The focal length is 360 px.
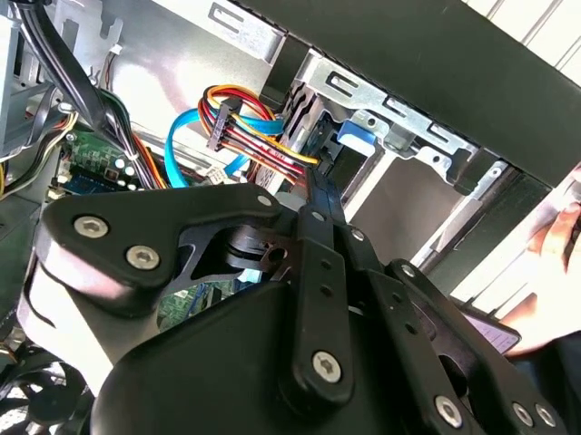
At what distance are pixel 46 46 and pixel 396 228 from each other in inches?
8.68

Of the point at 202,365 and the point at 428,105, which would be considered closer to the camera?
the point at 202,365

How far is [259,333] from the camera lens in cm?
7.3

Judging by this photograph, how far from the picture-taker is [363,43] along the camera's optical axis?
124 millimetres

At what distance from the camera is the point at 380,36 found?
0.403 feet

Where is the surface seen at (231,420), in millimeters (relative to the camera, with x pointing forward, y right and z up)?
(56, -9, -32)

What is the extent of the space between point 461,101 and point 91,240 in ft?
0.432

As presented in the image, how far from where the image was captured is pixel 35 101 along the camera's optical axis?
8.97 inches

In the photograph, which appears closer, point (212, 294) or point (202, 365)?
point (202, 365)

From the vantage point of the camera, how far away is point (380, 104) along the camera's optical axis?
139 millimetres

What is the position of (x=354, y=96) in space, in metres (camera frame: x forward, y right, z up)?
(0.137, 0.025, 0.046)

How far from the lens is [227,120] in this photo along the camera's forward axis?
0.159 m

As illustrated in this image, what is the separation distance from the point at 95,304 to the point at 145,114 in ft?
0.895

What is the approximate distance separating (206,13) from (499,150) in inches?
4.88

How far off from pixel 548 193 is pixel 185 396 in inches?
6.60

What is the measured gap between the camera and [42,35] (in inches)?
6.28

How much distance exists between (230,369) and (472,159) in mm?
137

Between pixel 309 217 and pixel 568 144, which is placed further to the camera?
pixel 568 144

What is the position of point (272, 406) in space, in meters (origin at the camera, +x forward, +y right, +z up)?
(0.061, -0.003, -0.033)

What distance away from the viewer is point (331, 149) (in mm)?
165

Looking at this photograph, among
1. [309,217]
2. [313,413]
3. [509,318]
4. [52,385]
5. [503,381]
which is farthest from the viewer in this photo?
[509,318]

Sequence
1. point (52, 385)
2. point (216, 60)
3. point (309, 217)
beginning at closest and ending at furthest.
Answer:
point (309, 217) < point (216, 60) < point (52, 385)

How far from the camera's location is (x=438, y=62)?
0.127 meters
